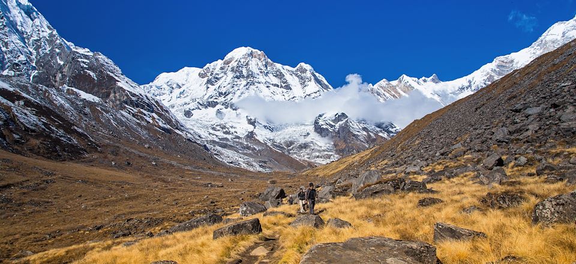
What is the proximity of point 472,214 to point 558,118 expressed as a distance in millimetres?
20879

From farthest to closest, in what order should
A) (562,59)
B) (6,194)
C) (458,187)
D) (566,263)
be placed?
(6,194), (562,59), (458,187), (566,263)

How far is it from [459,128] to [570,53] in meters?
20.2

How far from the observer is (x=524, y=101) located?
32438 millimetres

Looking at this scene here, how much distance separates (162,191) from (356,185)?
2515 inches

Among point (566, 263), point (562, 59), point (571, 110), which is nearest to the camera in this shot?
point (566, 263)

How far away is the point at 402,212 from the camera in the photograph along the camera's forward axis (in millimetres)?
12945

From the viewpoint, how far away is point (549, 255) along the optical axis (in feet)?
18.2

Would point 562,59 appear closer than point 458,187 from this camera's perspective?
No

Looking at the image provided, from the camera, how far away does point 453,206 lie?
12367 mm

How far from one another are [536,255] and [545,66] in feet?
174

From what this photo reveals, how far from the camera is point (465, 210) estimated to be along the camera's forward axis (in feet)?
37.4

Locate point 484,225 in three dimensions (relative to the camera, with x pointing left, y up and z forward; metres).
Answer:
(-5.68, -2.72, 8.43)

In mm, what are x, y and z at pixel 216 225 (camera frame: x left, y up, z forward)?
(4609, -5997, 18734)

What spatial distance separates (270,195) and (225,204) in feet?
33.1

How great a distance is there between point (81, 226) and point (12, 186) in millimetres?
35676

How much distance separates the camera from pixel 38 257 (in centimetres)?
2081

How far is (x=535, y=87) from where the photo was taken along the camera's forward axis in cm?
3581

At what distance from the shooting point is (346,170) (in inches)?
2906

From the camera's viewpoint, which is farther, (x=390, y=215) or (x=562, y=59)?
(x=562, y=59)

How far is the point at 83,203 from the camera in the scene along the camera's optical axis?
53.3m

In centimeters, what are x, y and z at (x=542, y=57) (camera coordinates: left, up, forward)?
(-4905, 1427, 5612)
